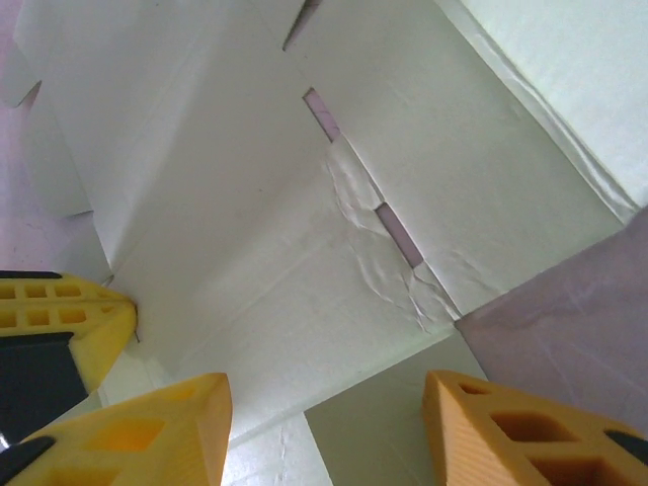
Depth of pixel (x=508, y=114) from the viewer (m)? 0.093
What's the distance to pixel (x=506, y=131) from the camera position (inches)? 3.7
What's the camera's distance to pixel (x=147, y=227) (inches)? 7.3
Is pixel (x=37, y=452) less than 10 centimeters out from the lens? yep
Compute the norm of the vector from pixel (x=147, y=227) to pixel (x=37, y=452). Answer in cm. 13.8
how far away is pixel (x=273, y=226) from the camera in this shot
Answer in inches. 5.5
